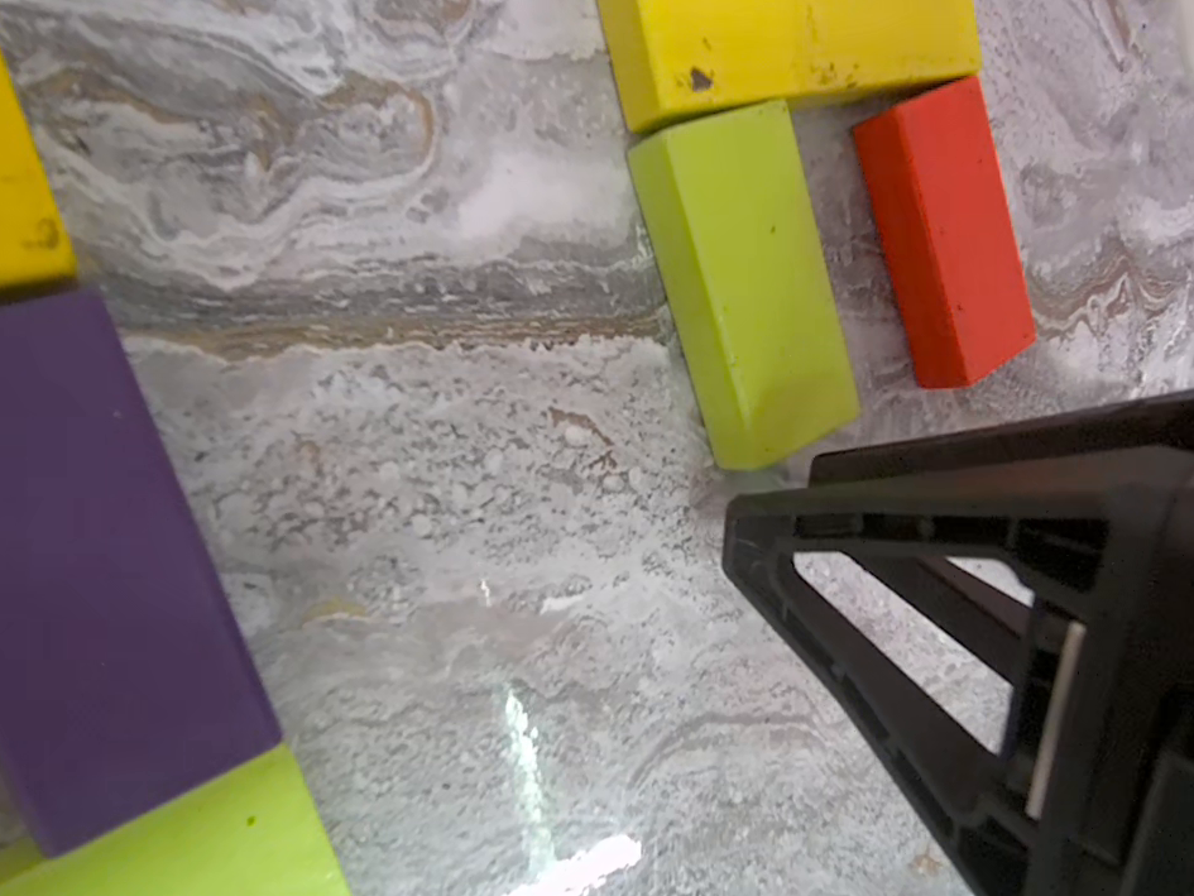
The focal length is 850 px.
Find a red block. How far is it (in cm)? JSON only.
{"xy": [929, 157], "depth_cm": 18.5}
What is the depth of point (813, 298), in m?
0.169
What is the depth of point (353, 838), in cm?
13.9
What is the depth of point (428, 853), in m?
0.146
